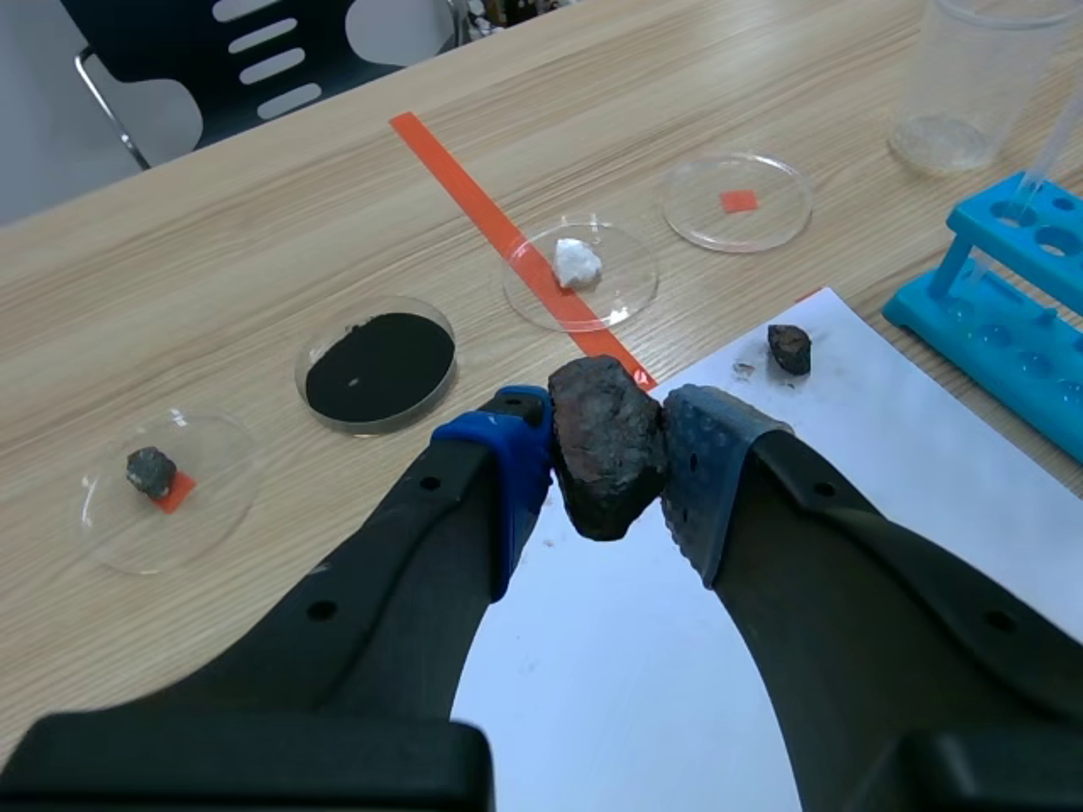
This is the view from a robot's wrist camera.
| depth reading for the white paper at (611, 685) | 265 mm |
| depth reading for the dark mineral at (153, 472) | 323 mm |
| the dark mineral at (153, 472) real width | 24 mm |
